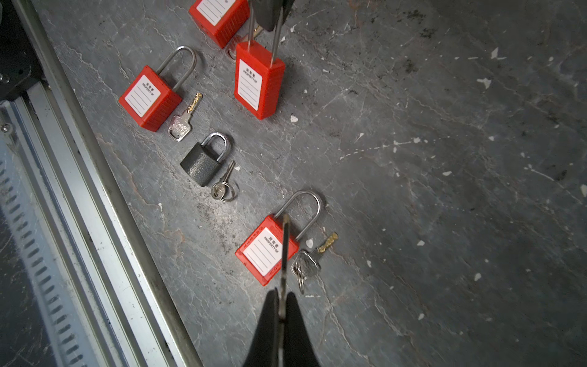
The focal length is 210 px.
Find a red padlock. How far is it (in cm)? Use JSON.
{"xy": [257, 254], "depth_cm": 18.1}
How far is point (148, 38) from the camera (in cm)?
22.6
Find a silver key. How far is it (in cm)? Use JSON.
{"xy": [304, 268], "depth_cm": 19.2}
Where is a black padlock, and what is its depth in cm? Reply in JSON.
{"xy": [200, 164], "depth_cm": 19.8}
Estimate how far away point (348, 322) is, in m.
0.188
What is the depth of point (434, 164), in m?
0.183
